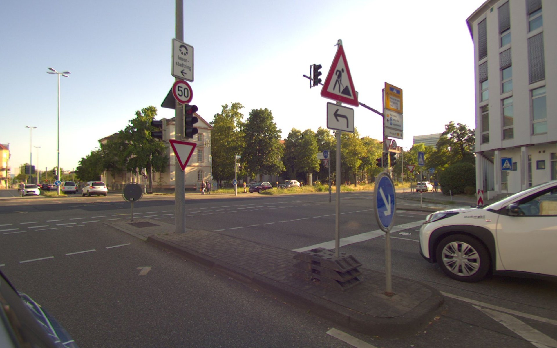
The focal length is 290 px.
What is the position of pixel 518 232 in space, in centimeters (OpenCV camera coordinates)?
(306, 73, 363)

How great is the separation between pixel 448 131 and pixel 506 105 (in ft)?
81.8

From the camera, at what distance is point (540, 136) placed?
19.9m

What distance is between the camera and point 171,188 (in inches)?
2178

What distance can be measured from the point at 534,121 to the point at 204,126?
52.3 m

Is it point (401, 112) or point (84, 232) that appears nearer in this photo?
point (84, 232)

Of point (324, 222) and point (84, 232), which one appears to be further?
point (324, 222)

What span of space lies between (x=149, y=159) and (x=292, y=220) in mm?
46082

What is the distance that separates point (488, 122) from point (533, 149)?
370 centimetres

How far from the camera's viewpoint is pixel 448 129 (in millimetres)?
46452

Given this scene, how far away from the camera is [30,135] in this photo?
67.1m

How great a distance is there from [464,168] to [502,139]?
249 inches

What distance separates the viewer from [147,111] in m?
54.7

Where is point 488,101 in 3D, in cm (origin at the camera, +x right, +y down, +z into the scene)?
(1787, -580, 2409)

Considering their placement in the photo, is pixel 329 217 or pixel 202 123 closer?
pixel 329 217

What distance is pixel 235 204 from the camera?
1974 centimetres

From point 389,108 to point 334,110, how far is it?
1466cm

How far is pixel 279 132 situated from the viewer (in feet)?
204

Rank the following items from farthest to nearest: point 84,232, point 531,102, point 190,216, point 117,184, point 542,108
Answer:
point 117,184 > point 542,108 > point 531,102 > point 190,216 > point 84,232

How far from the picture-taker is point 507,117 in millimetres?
24949

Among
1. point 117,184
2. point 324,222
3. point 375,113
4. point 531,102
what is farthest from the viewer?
point 117,184

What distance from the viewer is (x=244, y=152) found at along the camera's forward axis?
59.2m

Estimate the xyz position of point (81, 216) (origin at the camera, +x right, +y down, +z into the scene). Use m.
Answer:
(-8.18, 1.79, 12.29)
